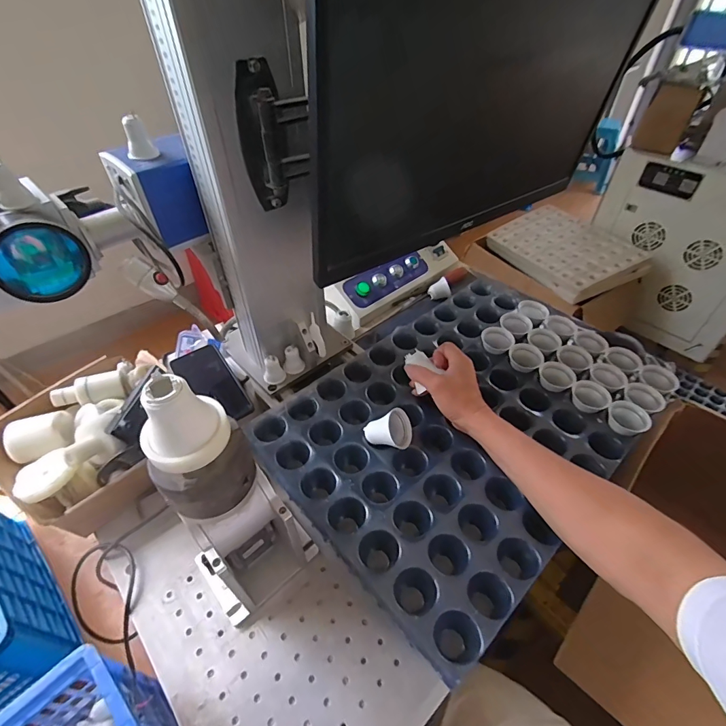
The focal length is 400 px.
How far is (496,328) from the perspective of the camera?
2.221 ft

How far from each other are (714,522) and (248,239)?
112.6 cm

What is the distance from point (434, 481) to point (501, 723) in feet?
0.920

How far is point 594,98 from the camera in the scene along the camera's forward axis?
0.612 meters

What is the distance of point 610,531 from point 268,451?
397mm

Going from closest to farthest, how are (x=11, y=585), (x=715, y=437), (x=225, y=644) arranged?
(x=225, y=644)
(x=715, y=437)
(x=11, y=585)

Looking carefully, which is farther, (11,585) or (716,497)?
(11,585)

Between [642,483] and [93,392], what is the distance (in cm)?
116.5

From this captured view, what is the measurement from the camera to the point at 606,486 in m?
0.425

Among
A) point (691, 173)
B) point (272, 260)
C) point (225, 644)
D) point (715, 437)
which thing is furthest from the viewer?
point (691, 173)

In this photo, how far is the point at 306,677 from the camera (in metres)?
0.415

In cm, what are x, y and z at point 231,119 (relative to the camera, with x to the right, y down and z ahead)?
(-13.4, -24.7, 40.7)

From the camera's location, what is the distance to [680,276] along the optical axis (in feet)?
5.676

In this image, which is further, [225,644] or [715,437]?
[715,437]

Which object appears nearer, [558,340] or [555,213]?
[558,340]

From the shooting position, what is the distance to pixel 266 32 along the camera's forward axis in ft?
1.275

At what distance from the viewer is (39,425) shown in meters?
0.549

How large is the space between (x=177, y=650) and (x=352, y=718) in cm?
19.6

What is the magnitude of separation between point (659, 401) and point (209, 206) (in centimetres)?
67.4

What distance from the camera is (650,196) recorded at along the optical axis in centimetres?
161.8

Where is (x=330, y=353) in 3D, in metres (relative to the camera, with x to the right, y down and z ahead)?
(-0.054, -0.015, 0.675)

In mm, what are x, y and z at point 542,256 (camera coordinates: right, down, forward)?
(782, -462, 1739)

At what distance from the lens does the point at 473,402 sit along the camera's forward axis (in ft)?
1.680
